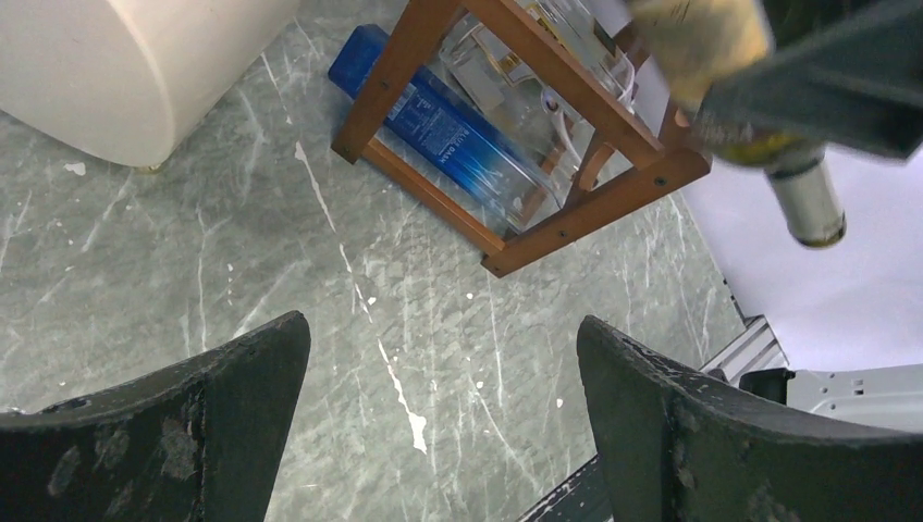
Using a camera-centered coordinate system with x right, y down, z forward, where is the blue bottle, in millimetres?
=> (-26, -141, 459)
